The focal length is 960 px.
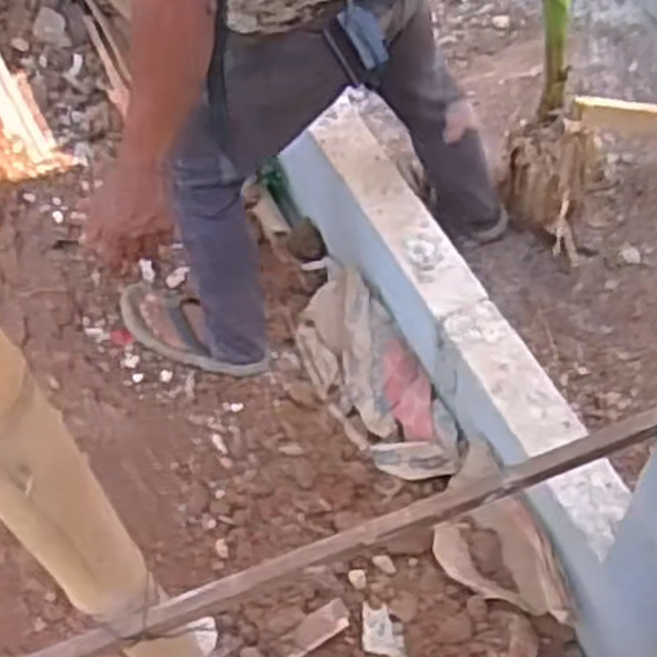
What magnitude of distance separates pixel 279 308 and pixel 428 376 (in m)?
0.34

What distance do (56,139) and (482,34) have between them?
97.1 cm

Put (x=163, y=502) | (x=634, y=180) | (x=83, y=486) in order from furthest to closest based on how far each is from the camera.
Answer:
(x=634, y=180)
(x=163, y=502)
(x=83, y=486)

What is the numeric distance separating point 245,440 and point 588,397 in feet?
2.13

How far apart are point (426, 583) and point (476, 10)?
54.18 inches

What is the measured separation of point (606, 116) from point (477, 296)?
56.4cm

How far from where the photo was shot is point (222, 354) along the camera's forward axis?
1.61 m

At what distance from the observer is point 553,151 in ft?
5.44

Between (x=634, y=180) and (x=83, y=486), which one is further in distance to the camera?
(x=634, y=180)

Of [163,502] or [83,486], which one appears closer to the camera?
[83,486]

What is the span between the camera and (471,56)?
2.15 metres

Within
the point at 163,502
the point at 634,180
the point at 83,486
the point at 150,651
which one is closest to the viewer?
the point at 83,486

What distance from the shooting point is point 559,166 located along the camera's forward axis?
1.67m

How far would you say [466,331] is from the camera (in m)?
1.46

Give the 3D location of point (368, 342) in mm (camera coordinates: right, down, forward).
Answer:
(71, 24, 1666)

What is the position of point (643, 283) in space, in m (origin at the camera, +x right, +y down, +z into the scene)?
(0.595, -0.084, 1.757)

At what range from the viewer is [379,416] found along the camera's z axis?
1.61 metres

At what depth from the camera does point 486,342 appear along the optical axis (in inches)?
56.80

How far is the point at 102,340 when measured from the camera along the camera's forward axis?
5.277ft

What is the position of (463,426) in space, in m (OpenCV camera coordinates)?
(0.222, 0.161, 1.550)

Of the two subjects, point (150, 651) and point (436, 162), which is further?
point (436, 162)

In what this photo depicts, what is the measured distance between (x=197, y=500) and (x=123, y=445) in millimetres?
142

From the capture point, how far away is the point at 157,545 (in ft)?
4.73
